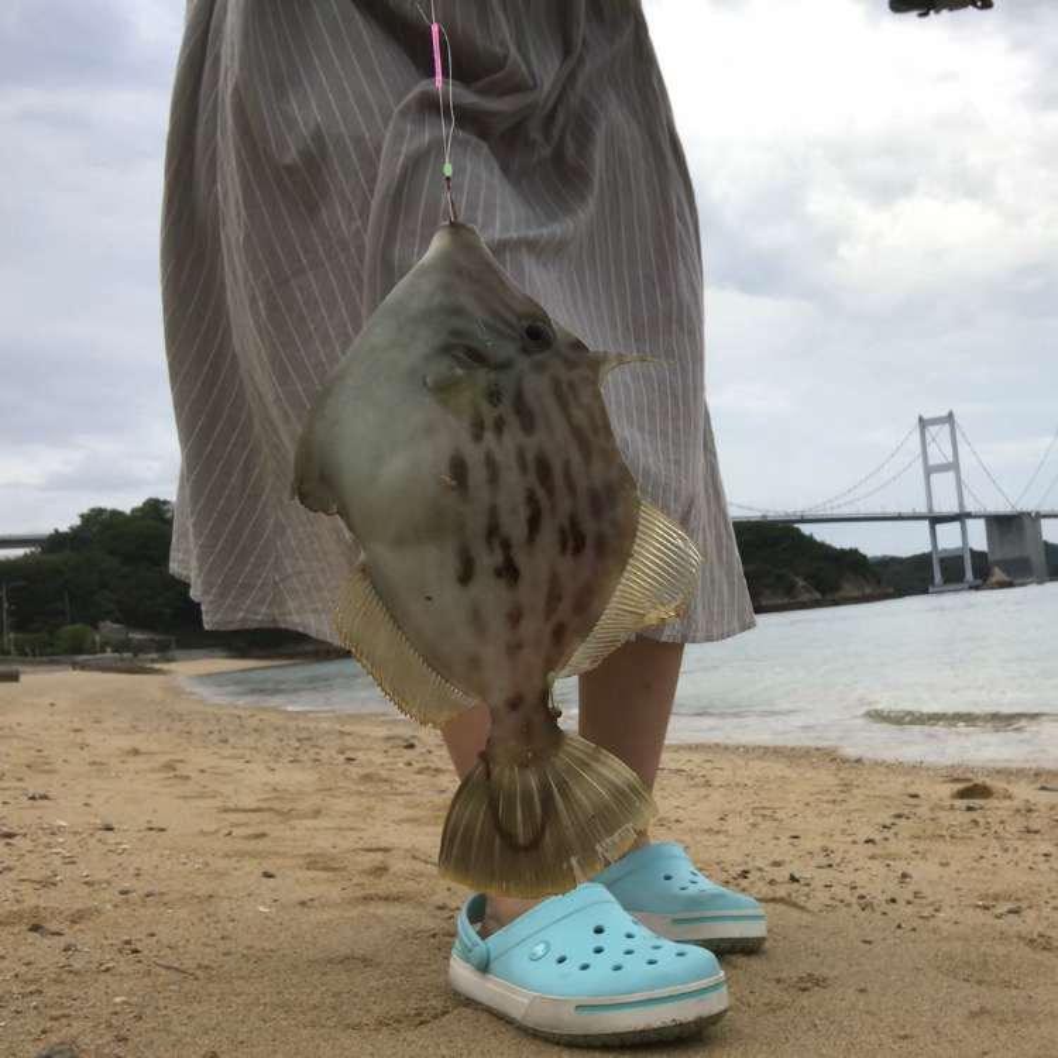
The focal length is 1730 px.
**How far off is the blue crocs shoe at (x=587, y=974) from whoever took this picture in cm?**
about 145 cm

